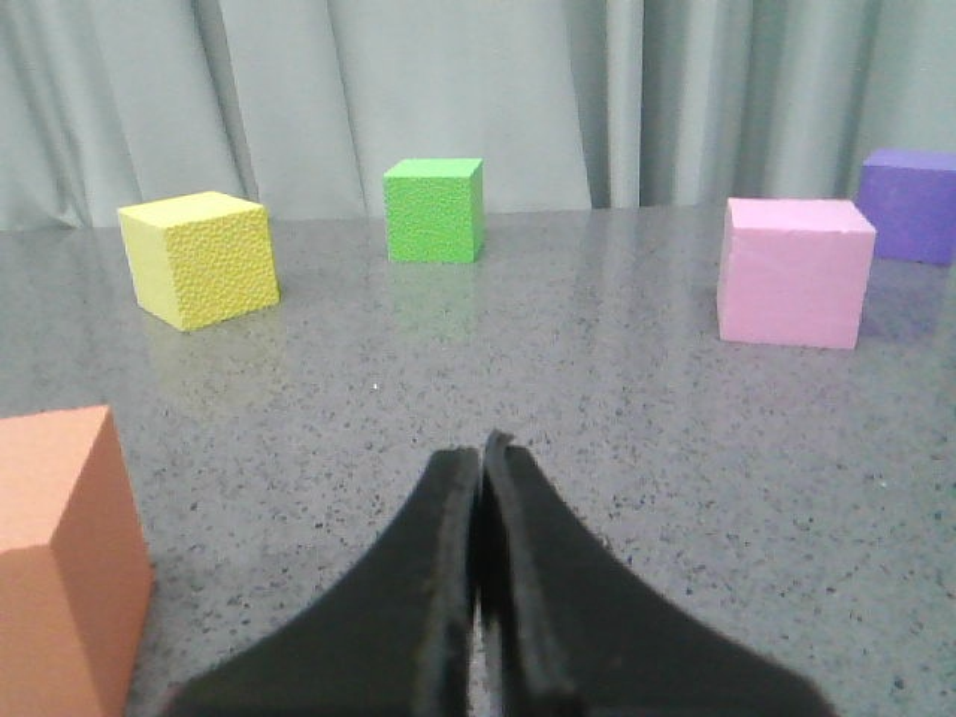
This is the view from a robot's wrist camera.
Prompt: Is the block near (197, 247) narrow enough for the robot's fingers, which open to 40 millimetres?
Response: nope

Prompt: Which direction, right or left, would a robot push the green cube near (433, 194) to get it to the block near (197, 247)?
Response: left

Prompt: The purple cube near (907, 187) is fixed in place; which horizontal direction should the block near (197, 247) be shifted to reach it?
Response: right

Prompt: If the green cube near (433, 194) were picked up and set down at the pink cube near (798, 254), which way would it have moved across the image: left or right?
Response: right

